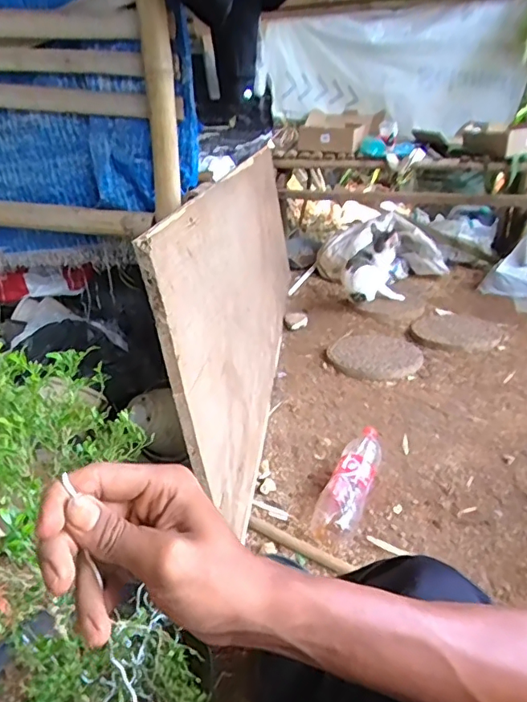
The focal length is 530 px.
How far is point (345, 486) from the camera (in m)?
1.09
